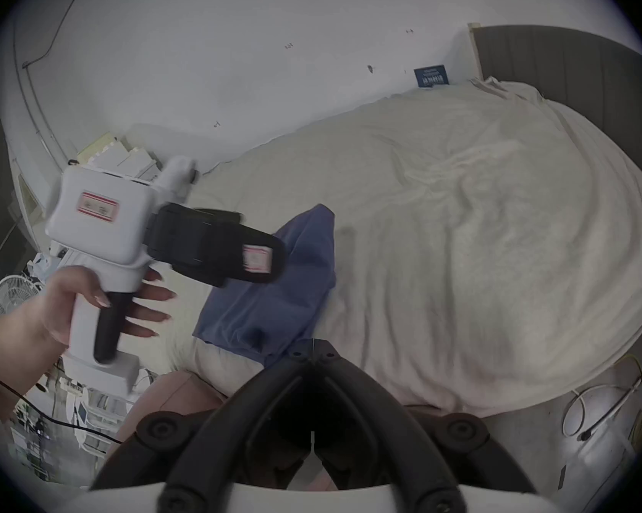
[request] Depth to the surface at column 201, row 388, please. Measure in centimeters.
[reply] Around 27.9 centimeters
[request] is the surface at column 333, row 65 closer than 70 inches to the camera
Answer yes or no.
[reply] Yes
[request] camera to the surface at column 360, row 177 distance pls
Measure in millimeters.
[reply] Around 433 millimeters
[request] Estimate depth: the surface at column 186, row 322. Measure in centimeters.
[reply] Around 36.7 centimeters
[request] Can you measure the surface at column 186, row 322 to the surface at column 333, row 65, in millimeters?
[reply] Around 1243 millimeters
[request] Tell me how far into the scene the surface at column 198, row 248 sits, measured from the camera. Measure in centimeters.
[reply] Around 12.1 centimeters
